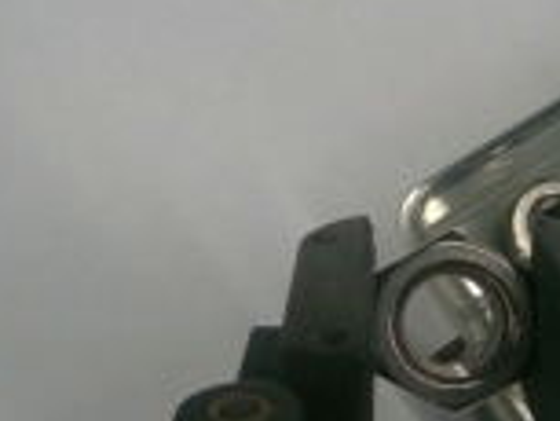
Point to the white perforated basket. Can't see any white perforated basket.
